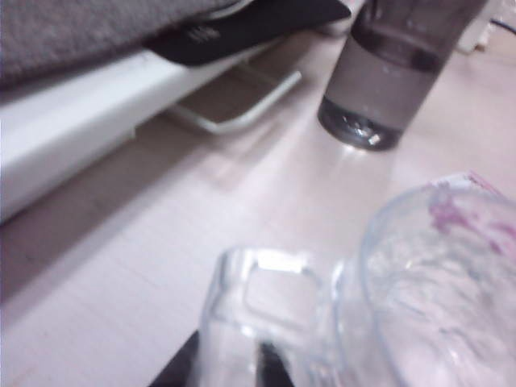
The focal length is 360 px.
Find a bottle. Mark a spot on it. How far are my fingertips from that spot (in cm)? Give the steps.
Where the fingertips would meet: at (229, 341), depth ~ 9.5 cm
Bottle: at (387, 72), depth ~ 24.4 cm
Forward = object depth - fingertip depth = 24.4 - 9.5 = 14.9 cm
Right of the fingertips ~ 9.0 cm
Down from the fingertips ~ -11.9 cm
Distance = sqrt(forward**2 + right**2 + down**2) = sqrt(14.9**2 + 9.0**2 + (-11.9)**2) = 21.1 cm
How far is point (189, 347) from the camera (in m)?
0.086
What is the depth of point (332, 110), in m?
0.278
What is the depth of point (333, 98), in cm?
27.5
